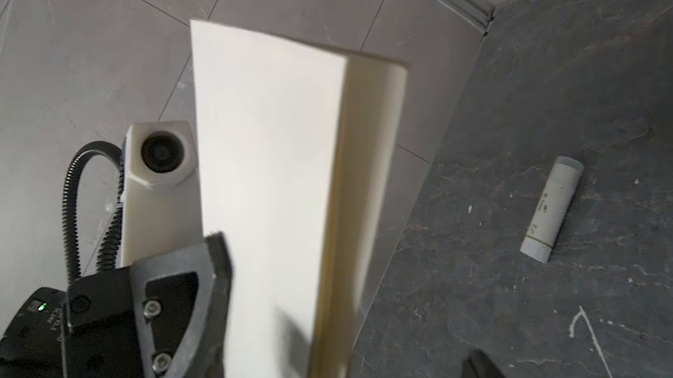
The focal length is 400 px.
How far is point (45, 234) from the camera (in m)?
0.614
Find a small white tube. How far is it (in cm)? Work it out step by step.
Location: (561, 183)
Edges: (532, 258), (571, 158)
Size in the image = √((571 - 532)² + (258 - 158)²) = 107 px
True size ≈ 9.8 cm
Depth = focal length · true size / size in the image = 400 · 9.8 / 107 = 36.6 cm
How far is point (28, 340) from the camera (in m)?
0.227
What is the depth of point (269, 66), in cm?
8.3
